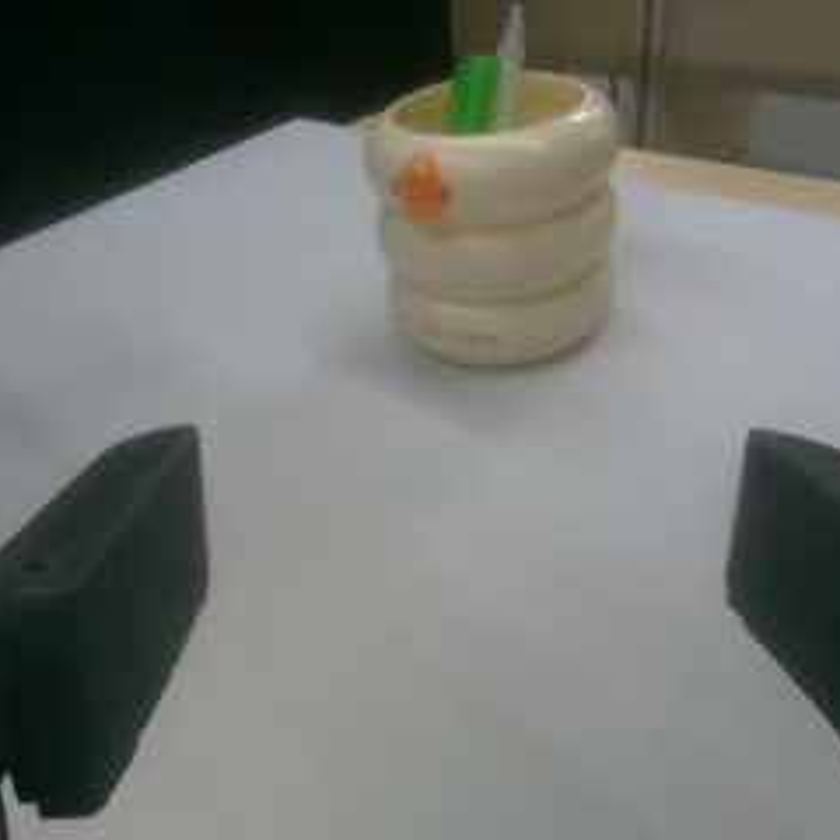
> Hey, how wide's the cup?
around 9.4cm
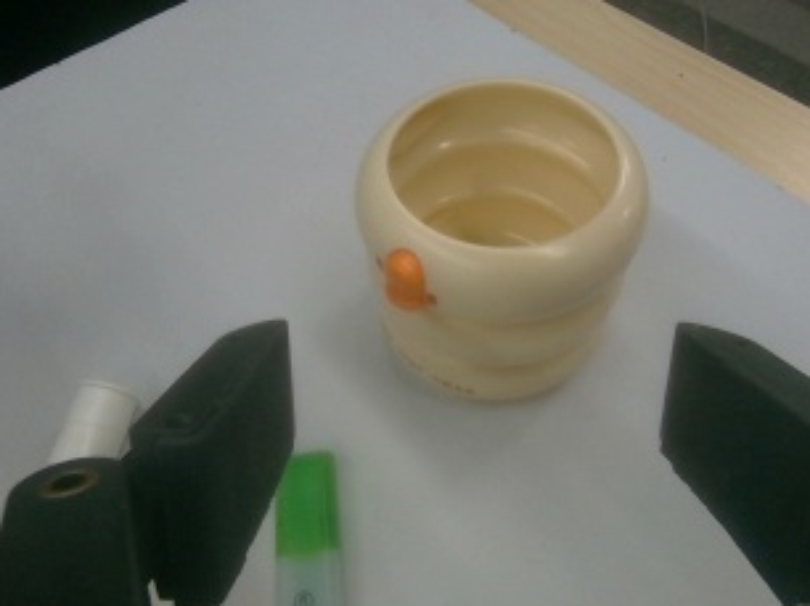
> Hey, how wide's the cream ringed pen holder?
around 9.1cm
